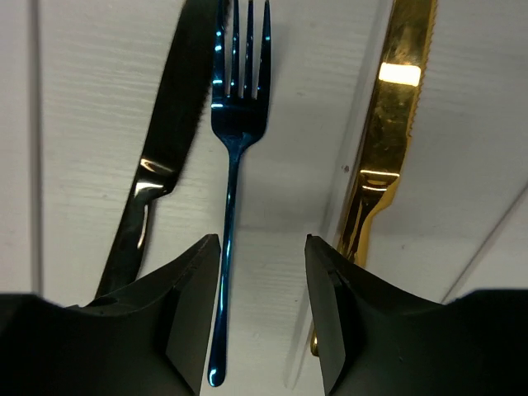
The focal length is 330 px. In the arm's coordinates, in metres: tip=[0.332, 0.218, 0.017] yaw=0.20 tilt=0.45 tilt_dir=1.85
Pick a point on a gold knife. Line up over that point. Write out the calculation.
Gold knife: pixel (388, 124)
Spot straight below the gripper: (262, 229)
Error right in the picture ≈ 0.053 m
Error up in the picture ≈ 0.051 m
Picture right, in the arm's axes = (cos(yaw), sin(yaw)) = (cos(0.20), sin(0.20)) = (0.980, 0.199)
Picture up, in the arm's axes = (-sin(yaw), cos(yaw)) = (-0.199, 0.980)
Move = error right · picture right + error up · picture up = 0.053 · (0.980, 0.199) + 0.051 · (-0.199, 0.980) = (0.042, 0.061) m
New position = tip + move = (0.332, 0.218) + (0.042, 0.061) = (0.374, 0.279) m
Length of the move = √(0.042² + 0.061²) = 0.074 m
Lined up already (within 0.02 m)? 0.074 ≥ 0.02, so no
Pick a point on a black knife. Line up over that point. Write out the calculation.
Black knife: pixel (165, 148)
Spot straight below the gripper: (262, 229)
Error right in the picture ≈ -0.043 m
Error up in the picture ≈ 0.041 m
Picture right, in the arm's axes = (cos(yaw), sin(yaw)) = (cos(0.20), sin(0.20)) = (0.980, 0.199)
Picture up, in the arm's axes = (-sin(yaw), cos(yaw)) = (-0.199, 0.980)
Move = error right · picture right + error up · picture up = -0.043 · (0.980, 0.199) + 0.041 · (-0.199, 0.980) = (-0.050, 0.032) m
New position = tip + move = (0.332, 0.218) + (-0.050, 0.032) = (0.282, 0.250) m
Length of the move = √((-0.050)² + 0.032²) = 0.059 m
Lined up already (within 0.02 m)? 0.059 ≥ 0.02, so no
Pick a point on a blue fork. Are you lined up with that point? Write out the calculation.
Blue fork: pixel (235, 124)
Spot straight below the gripper: (262, 229)
Error right in the picture ≈ -0.011 m
Error up in the picture ≈ 0.052 m
Picture right, in the arm's axes = (cos(yaw), sin(yaw)) = (cos(0.20), sin(0.20)) = (0.980, 0.199)
Picture up, in the arm's axes = (-sin(yaw), cos(yaw)) = (-0.199, 0.980)
Move = error right · picture right + error up · picture up = -0.011 · (0.980, 0.199) + 0.052 · (-0.199, 0.980) = (-0.021, 0.049) m
New position = tip + move = (0.332, 0.218) + (-0.021, 0.049) = (0.311, 0.267) m
Length of the move = √((-0.021)² + 0.049²) = 0.053 m
Lined up (within 0.02 m)? 0.053 ≥ 0.02, so no
